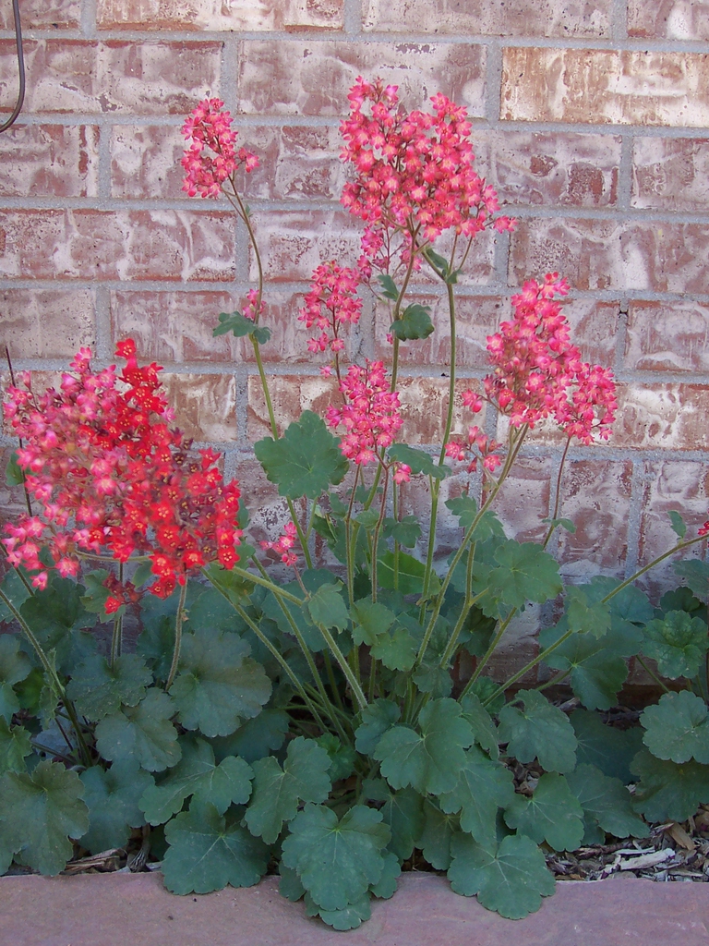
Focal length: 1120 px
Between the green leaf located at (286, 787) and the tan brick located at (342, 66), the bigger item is the tan brick.
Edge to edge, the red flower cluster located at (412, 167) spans 118 mm.
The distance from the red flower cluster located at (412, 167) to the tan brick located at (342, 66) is 250 mm.
